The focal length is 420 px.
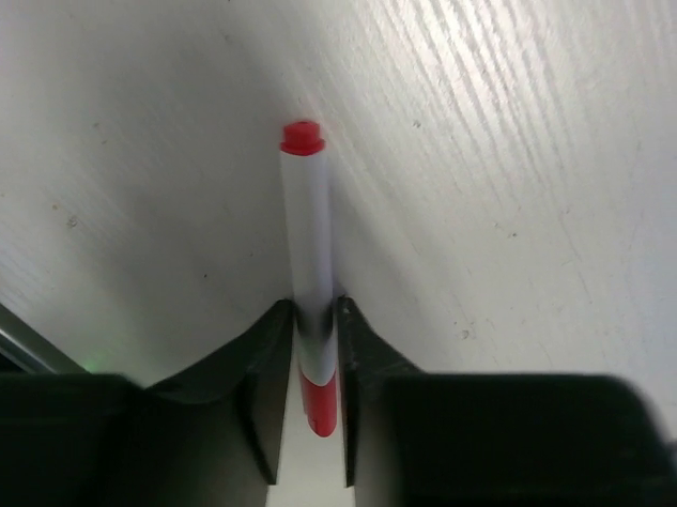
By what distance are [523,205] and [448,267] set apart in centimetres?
3.0

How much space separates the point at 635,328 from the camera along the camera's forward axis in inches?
6.10

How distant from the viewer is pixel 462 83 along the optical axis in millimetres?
111

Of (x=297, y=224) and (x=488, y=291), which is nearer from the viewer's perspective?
(x=297, y=224)

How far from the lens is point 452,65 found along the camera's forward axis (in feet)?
0.36

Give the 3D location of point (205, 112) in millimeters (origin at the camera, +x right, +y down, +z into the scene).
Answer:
(-36, -38, 112)

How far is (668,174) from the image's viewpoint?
0.411 ft

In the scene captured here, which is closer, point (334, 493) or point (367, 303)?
point (367, 303)

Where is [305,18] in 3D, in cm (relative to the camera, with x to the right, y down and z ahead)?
(-0.8, -5.7, 10.2)

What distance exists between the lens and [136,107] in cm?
11.0

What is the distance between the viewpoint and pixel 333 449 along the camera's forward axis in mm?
185

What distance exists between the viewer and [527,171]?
12.3 cm

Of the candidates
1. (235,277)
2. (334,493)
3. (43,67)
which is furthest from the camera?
(334,493)

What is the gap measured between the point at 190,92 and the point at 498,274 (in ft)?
0.36

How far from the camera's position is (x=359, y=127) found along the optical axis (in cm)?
11.5

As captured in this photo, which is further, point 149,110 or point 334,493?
point 334,493

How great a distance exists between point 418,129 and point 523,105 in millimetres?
29

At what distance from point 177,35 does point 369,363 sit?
0.09 metres

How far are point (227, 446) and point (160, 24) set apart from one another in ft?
0.32

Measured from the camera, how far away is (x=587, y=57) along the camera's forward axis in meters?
0.11

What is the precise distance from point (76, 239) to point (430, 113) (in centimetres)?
11.3

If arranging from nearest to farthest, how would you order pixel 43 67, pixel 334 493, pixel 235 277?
pixel 43 67 < pixel 235 277 < pixel 334 493

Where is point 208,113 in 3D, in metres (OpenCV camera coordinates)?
(-0.035, -0.037, 0.112)
